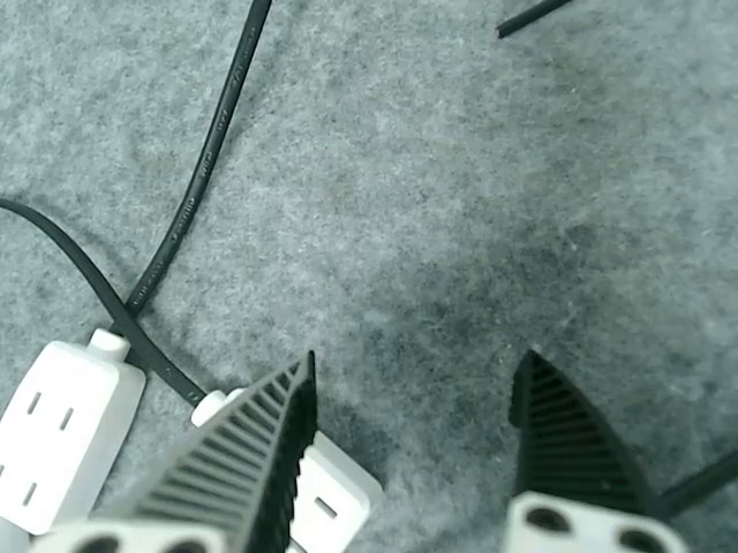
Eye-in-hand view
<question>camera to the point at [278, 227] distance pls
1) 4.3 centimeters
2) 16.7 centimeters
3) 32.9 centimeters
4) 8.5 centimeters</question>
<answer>2)</answer>
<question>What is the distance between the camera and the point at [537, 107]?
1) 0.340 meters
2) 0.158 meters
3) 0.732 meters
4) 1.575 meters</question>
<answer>2)</answer>
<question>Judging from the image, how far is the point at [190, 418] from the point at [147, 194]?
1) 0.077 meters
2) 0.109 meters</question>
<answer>1)</answer>
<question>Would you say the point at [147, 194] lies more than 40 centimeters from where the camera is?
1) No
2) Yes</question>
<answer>1)</answer>
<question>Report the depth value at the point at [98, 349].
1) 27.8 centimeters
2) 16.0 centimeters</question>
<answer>2)</answer>
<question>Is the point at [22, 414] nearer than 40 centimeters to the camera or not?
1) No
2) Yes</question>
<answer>2)</answer>
